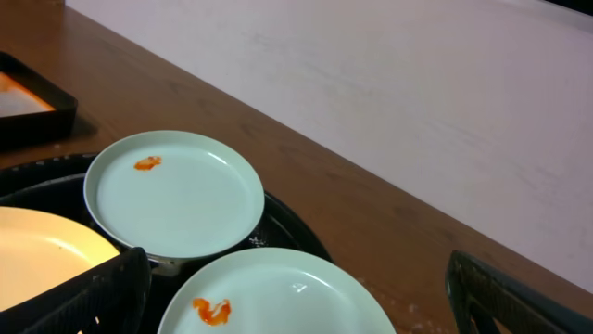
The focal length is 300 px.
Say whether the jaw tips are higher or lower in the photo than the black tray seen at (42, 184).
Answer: lower
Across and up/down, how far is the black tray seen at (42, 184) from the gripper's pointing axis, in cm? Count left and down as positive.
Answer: [+25.3, +7.0]
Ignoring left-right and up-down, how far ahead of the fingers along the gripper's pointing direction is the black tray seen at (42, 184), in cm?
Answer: 19.0
